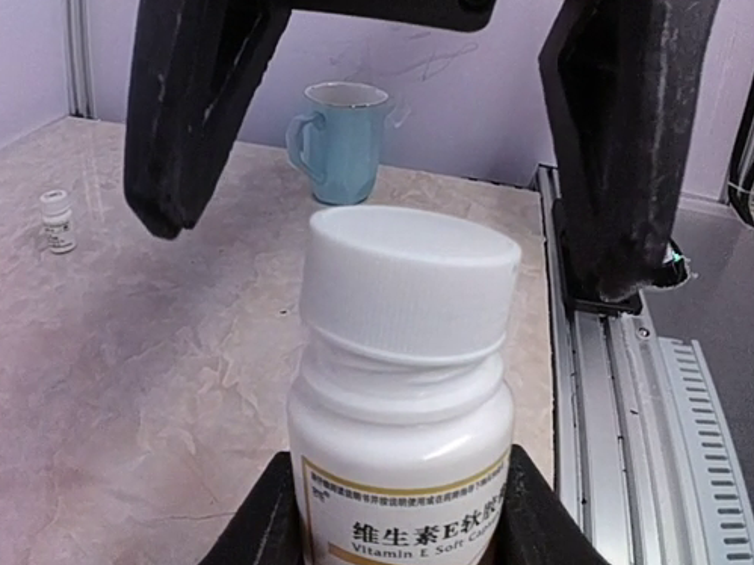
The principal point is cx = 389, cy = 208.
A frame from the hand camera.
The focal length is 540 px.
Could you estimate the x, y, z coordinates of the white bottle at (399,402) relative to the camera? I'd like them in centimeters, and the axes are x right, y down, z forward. 0.1, 2.3, 6.0
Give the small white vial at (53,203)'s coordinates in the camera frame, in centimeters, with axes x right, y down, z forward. -29.1, -0.4, 40.0
